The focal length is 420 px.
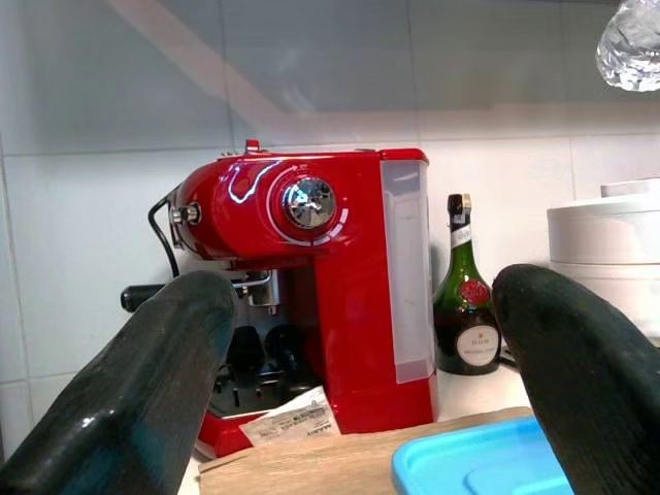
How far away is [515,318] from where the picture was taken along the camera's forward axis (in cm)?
8.9

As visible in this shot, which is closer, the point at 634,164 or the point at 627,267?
the point at 627,267

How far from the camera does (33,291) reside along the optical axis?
0.514 m

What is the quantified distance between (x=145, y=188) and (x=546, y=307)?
561 millimetres

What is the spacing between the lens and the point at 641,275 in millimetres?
456

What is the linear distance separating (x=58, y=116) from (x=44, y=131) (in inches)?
0.98

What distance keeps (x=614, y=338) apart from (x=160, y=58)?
0.619 metres

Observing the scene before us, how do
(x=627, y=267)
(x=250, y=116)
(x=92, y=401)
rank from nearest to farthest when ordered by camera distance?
(x=92, y=401) < (x=627, y=267) < (x=250, y=116)

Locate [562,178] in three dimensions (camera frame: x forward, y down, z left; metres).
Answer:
(0.733, -0.123, -0.402)

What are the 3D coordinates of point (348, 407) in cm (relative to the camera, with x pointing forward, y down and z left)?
(38.7, 14.5, -1.5)

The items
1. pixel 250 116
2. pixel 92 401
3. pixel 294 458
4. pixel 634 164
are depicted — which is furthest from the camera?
pixel 634 164

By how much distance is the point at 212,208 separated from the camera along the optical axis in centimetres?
37.0

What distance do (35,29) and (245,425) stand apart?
20.87 inches

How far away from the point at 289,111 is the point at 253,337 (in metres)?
0.320

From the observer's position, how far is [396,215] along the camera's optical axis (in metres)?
0.408

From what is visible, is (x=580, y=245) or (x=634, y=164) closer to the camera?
(x=580, y=245)

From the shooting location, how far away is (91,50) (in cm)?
53.1

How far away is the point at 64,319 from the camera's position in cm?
52.2

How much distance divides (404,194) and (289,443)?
0.820 ft

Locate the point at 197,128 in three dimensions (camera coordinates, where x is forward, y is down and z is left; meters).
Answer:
(0.573, -0.164, 0.183)

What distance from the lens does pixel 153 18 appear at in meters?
0.548

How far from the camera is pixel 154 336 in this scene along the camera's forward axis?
0.066 meters
